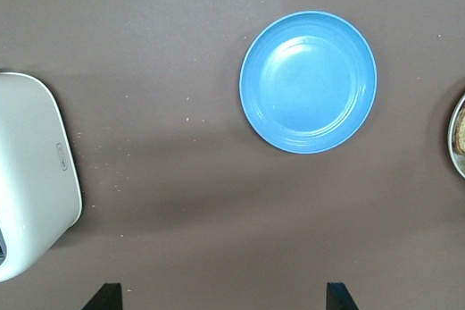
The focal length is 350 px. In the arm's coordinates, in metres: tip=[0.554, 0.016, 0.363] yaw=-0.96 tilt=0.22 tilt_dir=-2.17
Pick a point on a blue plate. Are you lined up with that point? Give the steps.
Blue plate: at (309, 74)
Where the gripper would land: (220, 130)
Gap right in the picture ≈ 0.131 m
Gap up in the picture ≈ 0.079 m
Picture right, in the arm's axes = (cos(yaw), sin(yaw)) = (cos(-0.96), sin(-0.96)) = (0.574, -0.819)
Picture up, in the arm's axes = (-sin(yaw), cos(yaw)) = (0.819, 0.574)
Move = gap right * picture right + gap up * picture up = 0.131 * (0.574, -0.819) + 0.079 * (0.819, 0.574) = (0.140, -0.062) m
Goal = tip + move = (0.554, 0.016) + (0.140, -0.062) = (0.694, -0.046) m
Length of the move = sqrt(0.140^2 + (-0.062)^2) = 0.153 m
Lined up (within 0.02 m)? 0.153 >= 0.02, so no
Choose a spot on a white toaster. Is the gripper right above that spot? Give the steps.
White toaster: at (19, 187)
Where the gripper would land: (220, 130)
Gap right in the picture ≈ -0.215 m
Gap up in the picture ≈ -0.020 m
Picture right, in the arm's axes = (cos(yaw), sin(yaw)) = (cos(-0.96), sin(-0.96)) = (0.574, -0.819)
Picture up, in the arm's axes = (-sin(yaw), cos(yaw)) = (0.819, 0.574)
Move = gap right * picture right + gap up * picture up = -0.215 * (0.574, -0.819) + (-0.020) * (0.819, 0.574) = (-0.140, 0.165) m
Goal = tip + move = (0.554, 0.016) + (-0.140, 0.165) = (0.414, 0.181) m
Length of the move = sqrt((-0.140)^2 + 0.165^2) = 0.216 m
Lined up (within 0.02 m)? 0.216 >= 0.02, so no
